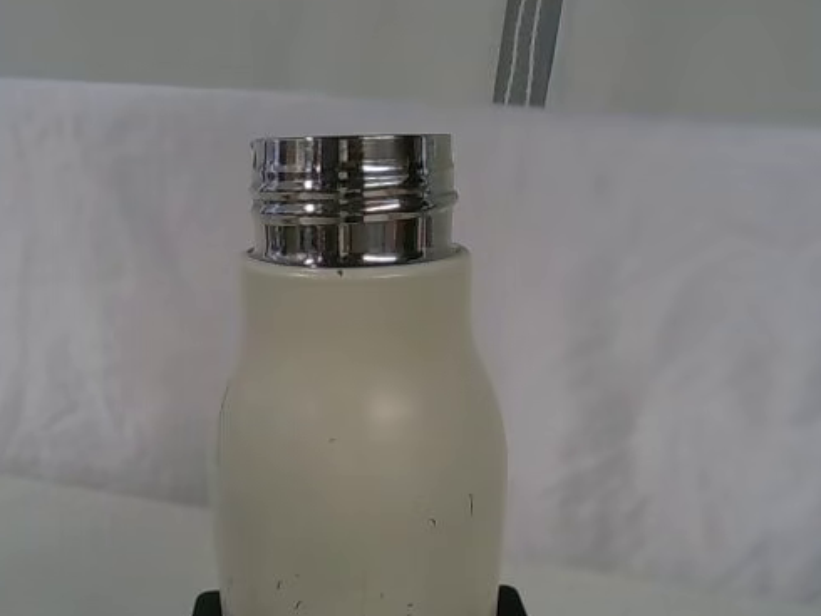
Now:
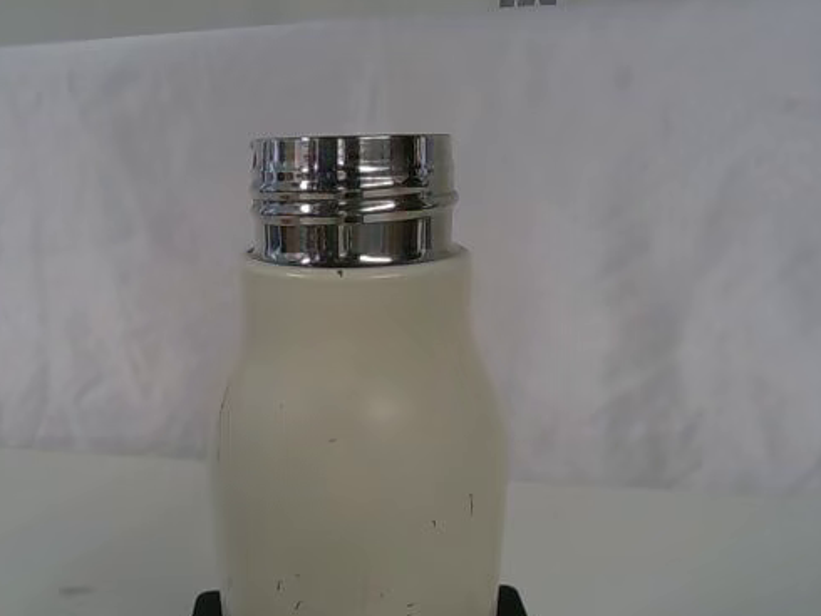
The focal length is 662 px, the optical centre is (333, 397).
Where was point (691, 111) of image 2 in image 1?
[662, 216]
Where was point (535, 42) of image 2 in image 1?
[524, 137]
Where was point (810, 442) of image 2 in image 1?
[748, 530]
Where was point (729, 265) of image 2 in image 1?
[687, 360]
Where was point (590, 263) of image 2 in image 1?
[559, 346]
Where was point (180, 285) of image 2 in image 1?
[163, 326]
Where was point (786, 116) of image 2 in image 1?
[747, 231]
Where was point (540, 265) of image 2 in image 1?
[512, 343]
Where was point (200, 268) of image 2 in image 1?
[185, 312]
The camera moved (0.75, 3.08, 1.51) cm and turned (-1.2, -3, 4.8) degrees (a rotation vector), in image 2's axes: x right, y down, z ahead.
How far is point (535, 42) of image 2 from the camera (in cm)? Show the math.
Match in image 1: (524, 137)
Lens distortion: small
With the camera's turn undone = (524, 137) rotated by (1.2, 3, -4.8) degrees = (540, 100)
Disparity in y = 100 - 42 = 58 px
Pixels from centre = 100 - 397 = -297 px
Depth = (focal length × move down - pixels from centre × move ahead) / disparity = (662 × 3.08 - (-297) × 1.51) / 58 = (2038.96 - (-448.47)) / 58 = 2487.43 / 58 = 42.9 cm
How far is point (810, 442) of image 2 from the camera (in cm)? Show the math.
Match in image 1: (748, 530)
Lens distortion: small
With the camera's turn undone = (748, 530) rotated by (1.2, 3, -4.8) degrees = (806, 482)
Disparity in y = 482 - 442 = 40 px
Pixels from centre = 482 - 397 = 85 px
Depth = (focal length × move down - pixels from centre × move ahead) / disparity = (662 × 3.08 - 85 × 1.51) / 40 = (2038.96 - 128.35) / 40 = 1910.61 / 40 = 47.8 cm
